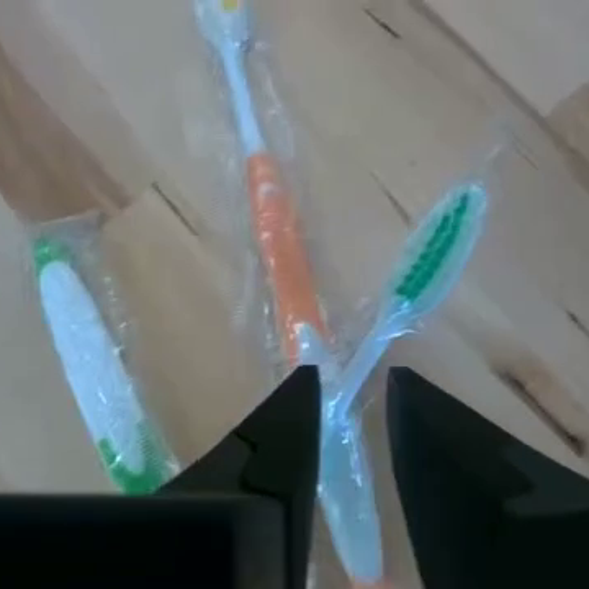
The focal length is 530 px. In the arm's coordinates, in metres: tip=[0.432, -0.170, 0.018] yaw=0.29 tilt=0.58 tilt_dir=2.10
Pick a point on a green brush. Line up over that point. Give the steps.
Green brush: pixel (408, 303)
Spot straight below the gripper: (359, 389)
Offset right in the picture ≈ 0.013 m
Offset up in the picture ≈ 0.021 m
Picture right, in the arm's axes = (cos(yaw), sin(yaw)) = (cos(0.29), sin(0.29)) = (0.958, 0.286)
Picture up, in the arm's axes = (-sin(yaw), cos(yaw)) = (-0.286, 0.958)
Move = offset right * picture right + offset up * picture up = 0.013 * (0.958, 0.286) + 0.021 * (-0.286, 0.958) = (0.006, 0.024) m
Goal = tip + move = (0.432, -0.170) + (0.006, 0.024) = (0.438, -0.146) m
Length of the move = sqrt(0.006^2 + 0.024^2) = 0.025 m
Already lined up (within 0.02 m)? 0.025 >= 0.02, so no
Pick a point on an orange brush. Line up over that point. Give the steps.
Orange brush: pixel (280, 260)
Spot straight below the gripper: (359, 389)
Offset right in the picture ≈ -0.020 m
Offset up in the picture ≈ 0.034 m
Picture right, in the arm's axes = (cos(yaw), sin(yaw)) = (cos(0.29), sin(0.29)) = (0.958, 0.286)
Picture up, in the arm's axes = (-sin(yaw), cos(yaw)) = (-0.286, 0.958)
Move = offset right * picture right + offset up * picture up = -0.020 * (0.958, 0.286) + 0.034 * (-0.286, 0.958) = (-0.029, 0.027) m
Goal = tip + move = (0.432, -0.170) + (-0.029, 0.027) = (0.403, -0.143) m
Length of the move = sqrt((-0.029)^2 + 0.027^2) = 0.040 m
Already lined up (within 0.02 m)? 0.040 >= 0.02, so no
